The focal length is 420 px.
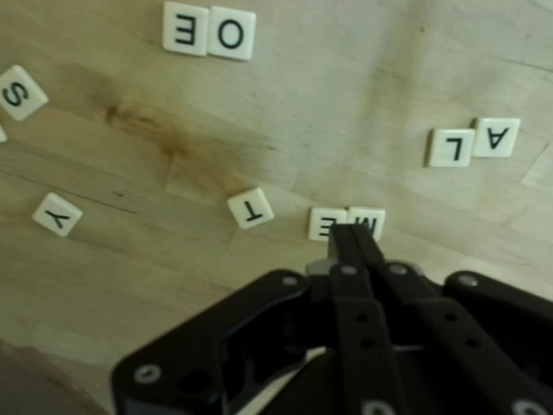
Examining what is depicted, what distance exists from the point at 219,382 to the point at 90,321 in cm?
20.2

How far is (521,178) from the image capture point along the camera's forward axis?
212 mm

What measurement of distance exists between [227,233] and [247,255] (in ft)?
0.058

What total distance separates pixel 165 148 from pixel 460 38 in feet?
0.462

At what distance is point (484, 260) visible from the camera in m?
0.236

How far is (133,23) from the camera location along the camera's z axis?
17.8 centimetres

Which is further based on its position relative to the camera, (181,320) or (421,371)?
(181,320)

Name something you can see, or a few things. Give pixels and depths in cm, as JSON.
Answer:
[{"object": "tile", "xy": [497, 137], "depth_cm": 19.8}]

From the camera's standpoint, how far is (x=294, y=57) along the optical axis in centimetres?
18.4

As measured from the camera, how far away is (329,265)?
0.148 metres

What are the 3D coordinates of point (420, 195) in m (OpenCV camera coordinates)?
(0.073, -0.006, 0.217)

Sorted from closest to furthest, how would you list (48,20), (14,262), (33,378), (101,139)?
(48,20)
(101,139)
(14,262)
(33,378)

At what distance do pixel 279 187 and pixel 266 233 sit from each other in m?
0.029

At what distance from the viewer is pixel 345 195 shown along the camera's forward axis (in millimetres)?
217

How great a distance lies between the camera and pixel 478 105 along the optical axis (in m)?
0.195

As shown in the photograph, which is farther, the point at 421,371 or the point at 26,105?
the point at 26,105

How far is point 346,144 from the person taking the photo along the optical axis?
204 mm

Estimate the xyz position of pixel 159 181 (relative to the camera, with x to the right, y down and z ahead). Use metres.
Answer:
(-0.059, -0.013, 0.213)
